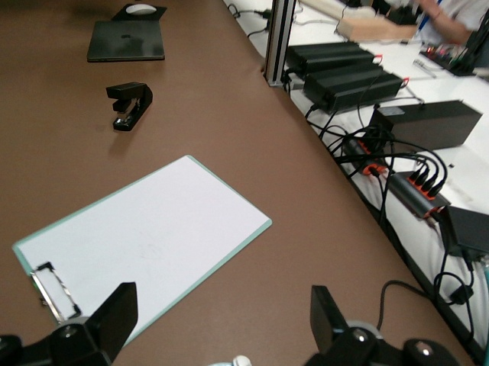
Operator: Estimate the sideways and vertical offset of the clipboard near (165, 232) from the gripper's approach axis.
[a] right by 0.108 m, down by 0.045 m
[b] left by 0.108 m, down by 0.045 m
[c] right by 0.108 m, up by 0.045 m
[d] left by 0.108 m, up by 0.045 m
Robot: b
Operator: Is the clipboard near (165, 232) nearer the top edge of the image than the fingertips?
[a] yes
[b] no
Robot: a
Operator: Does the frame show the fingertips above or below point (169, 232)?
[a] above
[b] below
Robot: b
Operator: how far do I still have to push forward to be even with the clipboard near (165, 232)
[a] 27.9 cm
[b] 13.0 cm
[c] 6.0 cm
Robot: a
